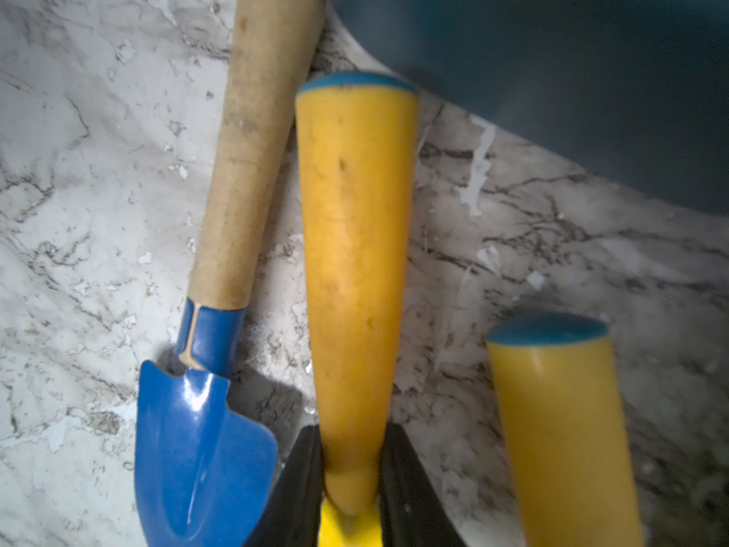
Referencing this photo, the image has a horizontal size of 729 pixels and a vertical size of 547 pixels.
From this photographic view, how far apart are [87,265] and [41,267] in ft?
0.081

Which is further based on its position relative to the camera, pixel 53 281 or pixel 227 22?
pixel 53 281

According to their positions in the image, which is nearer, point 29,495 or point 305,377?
point 305,377

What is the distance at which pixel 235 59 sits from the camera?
0.259 feet

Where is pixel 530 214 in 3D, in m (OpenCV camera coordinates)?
(0.045, -0.015, 0.088)

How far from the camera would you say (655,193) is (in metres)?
0.082

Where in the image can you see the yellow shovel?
(355, 237)

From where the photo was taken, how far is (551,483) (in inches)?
2.80

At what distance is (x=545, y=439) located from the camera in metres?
0.071

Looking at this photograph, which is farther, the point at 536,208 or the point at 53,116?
the point at 53,116

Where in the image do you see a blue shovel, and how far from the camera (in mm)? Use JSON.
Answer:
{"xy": [202, 449], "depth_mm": 97}

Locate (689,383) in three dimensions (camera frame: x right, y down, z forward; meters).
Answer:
(0.084, 0.027, 0.086)

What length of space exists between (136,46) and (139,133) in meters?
0.027

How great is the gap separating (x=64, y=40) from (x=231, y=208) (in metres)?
0.098

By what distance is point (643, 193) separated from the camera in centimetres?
8.3

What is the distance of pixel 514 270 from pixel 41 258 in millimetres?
177

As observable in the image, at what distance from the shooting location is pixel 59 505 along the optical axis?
0.418 ft

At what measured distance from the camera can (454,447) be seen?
0.319 feet

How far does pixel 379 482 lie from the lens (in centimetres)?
8.1
